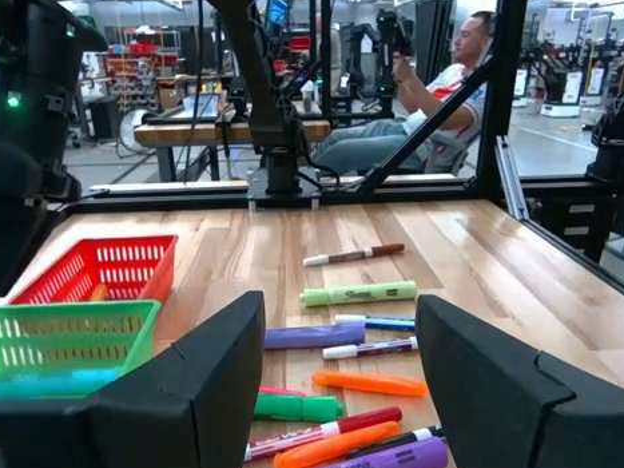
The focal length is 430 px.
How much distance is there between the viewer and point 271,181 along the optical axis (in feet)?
2.49

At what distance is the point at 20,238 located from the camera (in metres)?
0.28

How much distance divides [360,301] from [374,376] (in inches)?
4.82

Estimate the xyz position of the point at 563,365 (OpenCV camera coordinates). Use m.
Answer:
(0.041, 0.021, 0.069)

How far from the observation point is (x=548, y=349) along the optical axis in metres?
0.38

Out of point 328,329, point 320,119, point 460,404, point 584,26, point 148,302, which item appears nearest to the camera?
point 460,404

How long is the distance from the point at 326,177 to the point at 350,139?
3.488ft

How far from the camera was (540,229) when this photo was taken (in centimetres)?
63.2

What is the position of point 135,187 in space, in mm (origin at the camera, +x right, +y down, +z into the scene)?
(-338, -88, 828)

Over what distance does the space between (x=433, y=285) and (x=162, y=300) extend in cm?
29.8

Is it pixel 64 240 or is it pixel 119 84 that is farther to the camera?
pixel 119 84

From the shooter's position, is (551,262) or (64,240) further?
(64,240)

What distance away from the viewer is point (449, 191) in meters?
0.78

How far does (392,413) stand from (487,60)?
1.985ft

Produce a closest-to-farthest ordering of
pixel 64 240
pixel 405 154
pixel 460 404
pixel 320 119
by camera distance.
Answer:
pixel 460 404, pixel 64 240, pixel 405 154, pixel 320 119

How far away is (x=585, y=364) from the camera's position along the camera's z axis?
0.36m

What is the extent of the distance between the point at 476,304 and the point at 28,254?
40.8 centimetres

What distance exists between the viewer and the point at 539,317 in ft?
1.39

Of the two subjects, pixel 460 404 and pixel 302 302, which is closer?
pixel 460 404

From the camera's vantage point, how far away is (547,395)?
0.06 meters

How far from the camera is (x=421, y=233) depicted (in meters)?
0.64

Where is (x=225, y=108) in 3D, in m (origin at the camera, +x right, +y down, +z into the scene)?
(-0.393, -0.564, 1.964)

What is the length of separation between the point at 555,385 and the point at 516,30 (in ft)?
2.47
